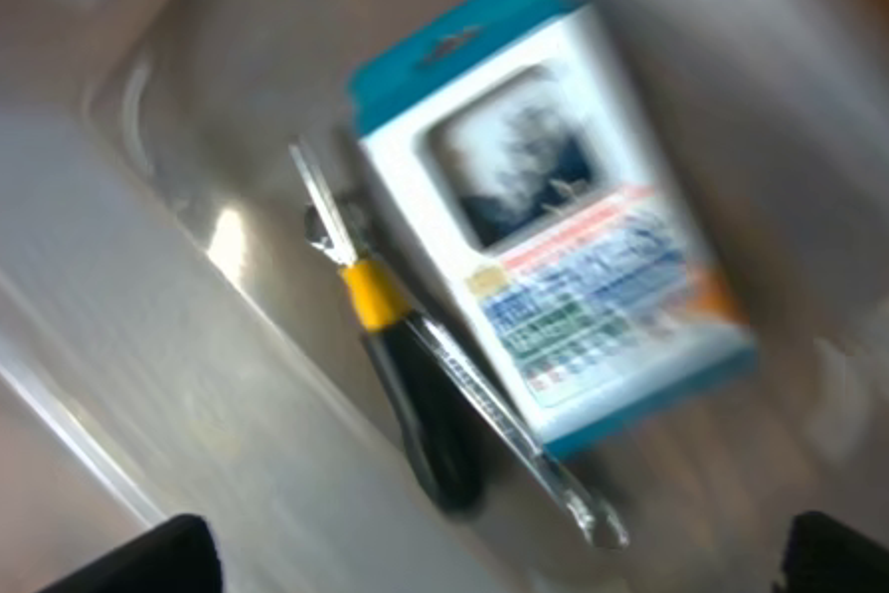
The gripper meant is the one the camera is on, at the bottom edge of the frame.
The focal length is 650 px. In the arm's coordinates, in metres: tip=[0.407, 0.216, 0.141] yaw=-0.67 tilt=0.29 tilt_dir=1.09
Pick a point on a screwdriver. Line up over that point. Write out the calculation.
Screwdriver: pixel (426, 402)
Spot straight below the gripper: (511, 376)
Error right in the picture ≈ -0.031 m
Error up in the picture ≈ -0.013 m
Picture right, in the arm's axes = (cos(yaw), sin(yaw)) = (cos(-0.67), sin(-0.67)) = (0.784, -0.621)
Picture up, in the arm's axes = (-sin(yaw), cos(yaw)) = (0.621, 0.784)
Move = error right × picture right + error up × picture up = -0.031 × (0.784, -0.621) + (-0.013) × (0.621, 0.784) = (-0.032, 0.009) m
Goal = tip + move = (0.407, 0.216) + (-0.032, 0.009) = (0.375, 0.225) m
Length of the move = √((-0.032)² + 0.009²) = 0.033 m
Lined up before the move (within 0.02 m)? 0.033 ≥ 0.02, so no
